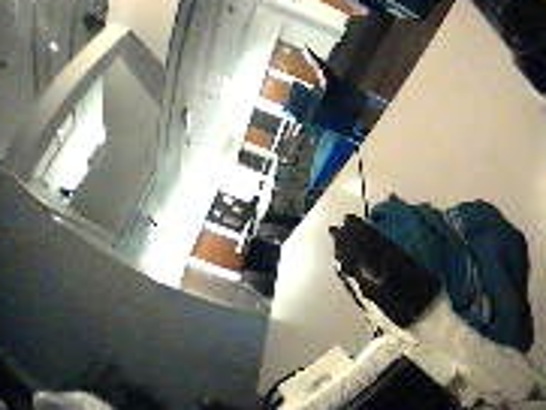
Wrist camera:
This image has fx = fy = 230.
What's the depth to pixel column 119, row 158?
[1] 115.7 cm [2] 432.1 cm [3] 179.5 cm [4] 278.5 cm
[2]

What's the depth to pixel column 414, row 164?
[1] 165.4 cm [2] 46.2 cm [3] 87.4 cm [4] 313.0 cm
[2]

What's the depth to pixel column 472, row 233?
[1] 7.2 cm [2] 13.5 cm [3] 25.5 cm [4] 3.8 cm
[3]

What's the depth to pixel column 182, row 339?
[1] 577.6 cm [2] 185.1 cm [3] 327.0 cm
[2]

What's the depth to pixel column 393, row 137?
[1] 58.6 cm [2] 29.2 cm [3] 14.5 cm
[1]

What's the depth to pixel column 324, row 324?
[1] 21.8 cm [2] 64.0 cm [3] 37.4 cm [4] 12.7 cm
[2]

